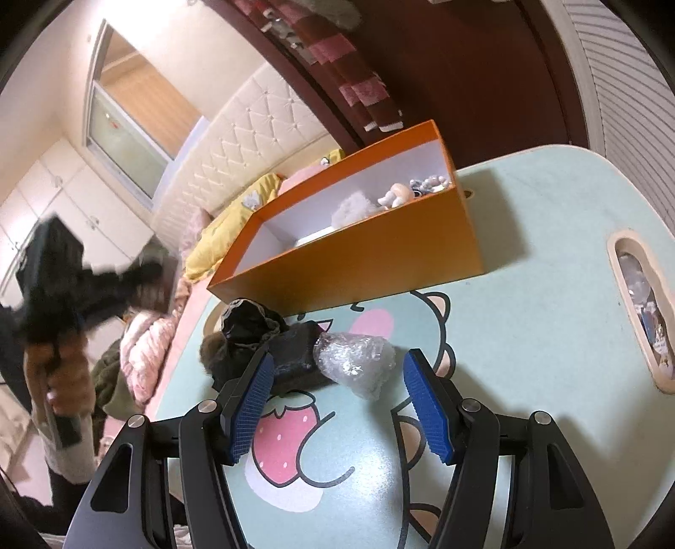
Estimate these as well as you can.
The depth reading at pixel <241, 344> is 7.9 inches.
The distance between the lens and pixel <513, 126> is 20.1 inches.
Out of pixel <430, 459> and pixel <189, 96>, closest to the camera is pixel <430, 459>.
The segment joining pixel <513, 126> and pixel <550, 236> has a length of 26.4 inches.
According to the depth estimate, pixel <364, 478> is 4.4 inches from the camera.
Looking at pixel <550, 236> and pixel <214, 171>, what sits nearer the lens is pixel <550, 236>.
